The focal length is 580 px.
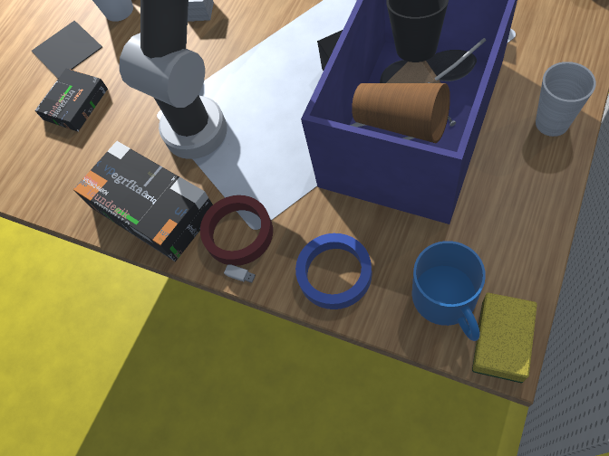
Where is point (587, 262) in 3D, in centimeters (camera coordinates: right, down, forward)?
(55.0, 6.8, 111.5)

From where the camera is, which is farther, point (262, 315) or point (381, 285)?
point (262, 315)

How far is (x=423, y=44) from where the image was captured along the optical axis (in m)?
0.782

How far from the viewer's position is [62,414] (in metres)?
1.418

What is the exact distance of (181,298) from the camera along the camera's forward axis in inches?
59.30

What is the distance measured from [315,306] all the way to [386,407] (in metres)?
0.635

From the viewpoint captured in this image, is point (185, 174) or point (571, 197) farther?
point (185, 174)

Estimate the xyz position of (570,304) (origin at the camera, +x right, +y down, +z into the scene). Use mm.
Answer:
(537, 155, 1159)

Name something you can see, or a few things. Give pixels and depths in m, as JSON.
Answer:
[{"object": "box", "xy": [72, 99], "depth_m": 0.971}, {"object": "tile", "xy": [66, 49], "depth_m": 1.061}, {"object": "cup", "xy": [403, 108], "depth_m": 0.696}, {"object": "block", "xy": [199, 10], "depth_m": 1.026}]

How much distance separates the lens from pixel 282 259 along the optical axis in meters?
0.823

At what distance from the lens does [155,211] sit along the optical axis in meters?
0.817

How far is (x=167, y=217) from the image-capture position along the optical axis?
80.9 cm

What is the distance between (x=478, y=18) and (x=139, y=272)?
1082 millimetres

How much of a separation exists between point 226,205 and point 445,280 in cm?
32.7

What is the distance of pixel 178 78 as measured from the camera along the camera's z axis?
2.534 feet

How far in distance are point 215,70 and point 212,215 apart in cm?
29.5

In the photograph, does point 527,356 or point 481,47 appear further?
point 481,47

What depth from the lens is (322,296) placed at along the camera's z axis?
30.12 inches
